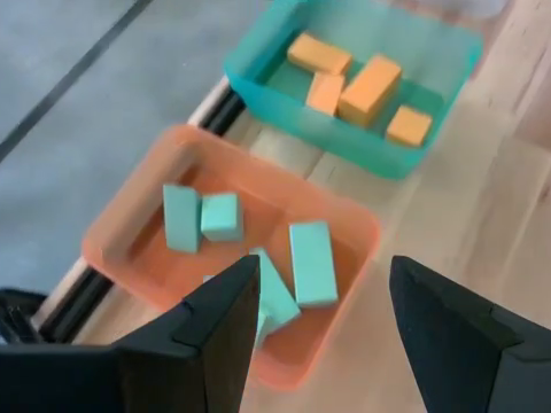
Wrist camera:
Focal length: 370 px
Prompt: Gripper needs to go left or right to reach the orange tray at (x=136, y=246)? Tell me briefly.
Response: Left for the orange tray at (x=136, y=246).

Prompt: How much left-right adjustment before the fingers are lined up with the teal tray at (x=394, y=158)? No need to be exact. Tell me briefly.
Response: 63 mm right or so.

Prompt: Tell me how much farther the gripper must advance to line up with the teal tray at (x=394, y=158). No need to be exact. Tell me briefly.
Response: About 186 mm along the axis.

Prompt: Along the approach vector, what's the offset from the TCP to the orange tray at (x=136, y=246)? No need to be exact. Tell me briefly.
Response: Estimated 191 mm.

